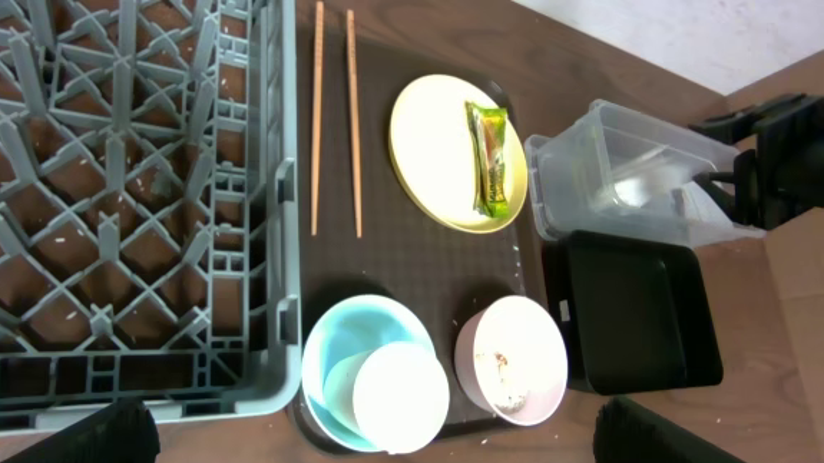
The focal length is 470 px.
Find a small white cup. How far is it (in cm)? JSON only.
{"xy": [386, 384], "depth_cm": 32.2}
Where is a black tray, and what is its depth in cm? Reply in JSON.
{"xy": [446, 270], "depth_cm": 48.1}
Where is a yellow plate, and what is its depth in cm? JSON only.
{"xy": [430, 144], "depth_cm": 50.7}
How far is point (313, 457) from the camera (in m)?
0.376
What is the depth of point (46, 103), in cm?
32.3
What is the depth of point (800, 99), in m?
0.397
